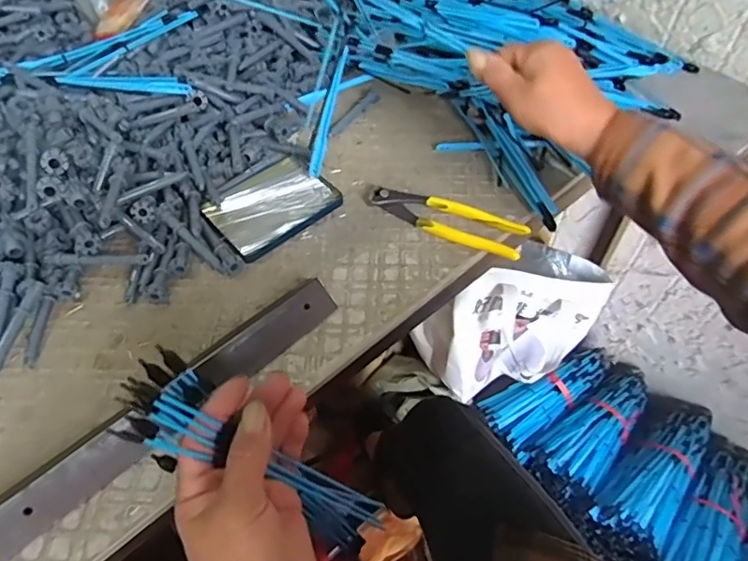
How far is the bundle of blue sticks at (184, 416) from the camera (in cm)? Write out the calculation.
Edge pixels: (121, 384), (379, 516)
Physical size across the line of sight ≈ 18.8 cm
Apparent size = √((379 - 121)² + (516 - 384)²) = 290 px
Focal length ≈ 530 px
Depth = focal length · physical size / apparent size = 530 · 18.8 / 290 = 34.4 cm
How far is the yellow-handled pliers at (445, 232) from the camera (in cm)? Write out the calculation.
Edge pixels: (368, 186), (527, 236)
Physical size across the line of sight ≈ 17.3 cm
Apparent size = √((527 - 368)² + (236 - 186)²) = 167 px
Depth = focal length · physical size / apparent size = 530 · 17.3 / 167 = 54.9 cm
